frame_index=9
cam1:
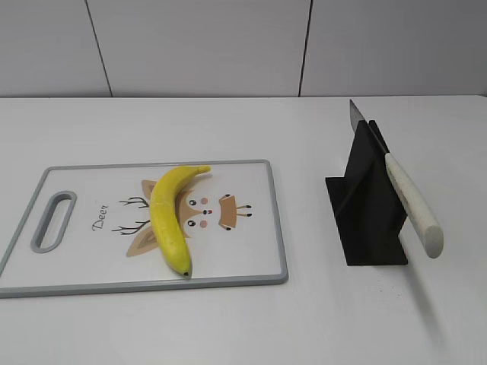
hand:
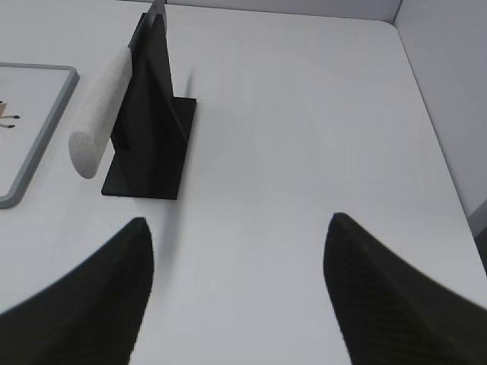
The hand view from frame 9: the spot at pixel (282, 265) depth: 35.9cm
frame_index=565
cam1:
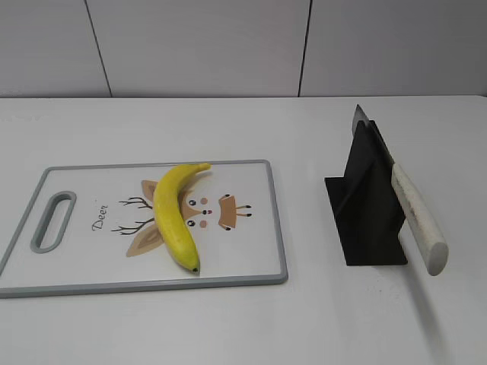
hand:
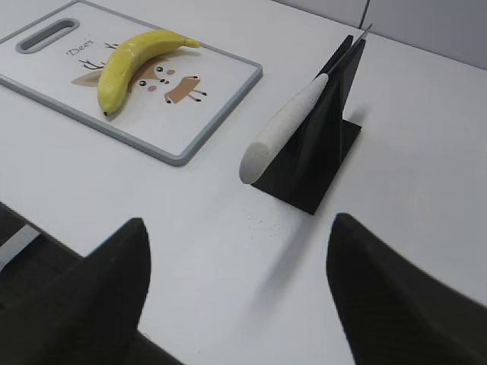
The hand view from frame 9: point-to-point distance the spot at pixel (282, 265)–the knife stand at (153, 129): 19.2cm
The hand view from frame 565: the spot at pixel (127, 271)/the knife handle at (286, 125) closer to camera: The spot at pixel (127, 271)
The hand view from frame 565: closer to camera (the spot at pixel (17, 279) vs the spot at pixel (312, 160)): The spot at pixel (312, 160)
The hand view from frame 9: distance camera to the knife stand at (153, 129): 39.3cm
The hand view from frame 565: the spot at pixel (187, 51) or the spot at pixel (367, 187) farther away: The spot at pixel (187, 51)
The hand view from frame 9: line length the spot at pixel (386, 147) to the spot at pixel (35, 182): 40.6cm
